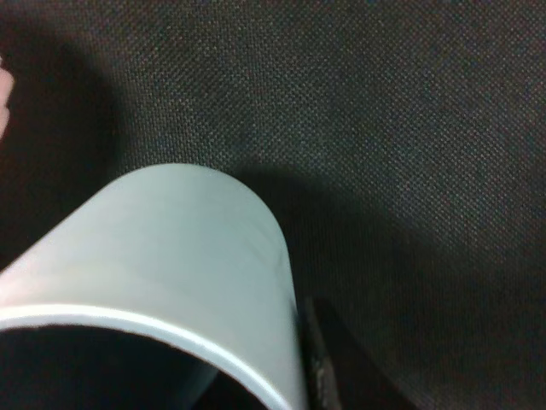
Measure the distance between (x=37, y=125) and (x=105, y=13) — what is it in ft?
0.162

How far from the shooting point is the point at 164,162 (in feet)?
0.671

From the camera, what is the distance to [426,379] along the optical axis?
224 mm

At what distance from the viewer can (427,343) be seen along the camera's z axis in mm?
222

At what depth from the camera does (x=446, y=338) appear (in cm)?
22.3

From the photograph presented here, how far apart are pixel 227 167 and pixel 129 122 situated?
4.1 centimetres

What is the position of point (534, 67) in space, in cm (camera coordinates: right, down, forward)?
(10.8, -5.8, 21.8)

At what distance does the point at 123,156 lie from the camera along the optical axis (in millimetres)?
203

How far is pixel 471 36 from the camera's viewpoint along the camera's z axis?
214 mm

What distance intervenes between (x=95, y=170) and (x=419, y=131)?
13.1 centimetres

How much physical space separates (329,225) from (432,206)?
4.4cm

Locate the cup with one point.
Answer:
(171, 248)

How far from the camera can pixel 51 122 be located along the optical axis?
199 mm

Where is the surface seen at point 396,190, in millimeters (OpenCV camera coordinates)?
(50, -7, 216)

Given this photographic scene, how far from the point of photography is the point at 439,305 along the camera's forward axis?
222 mm

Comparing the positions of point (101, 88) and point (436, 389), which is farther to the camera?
point (436, 389)

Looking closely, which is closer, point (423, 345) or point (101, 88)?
point (101, 88)
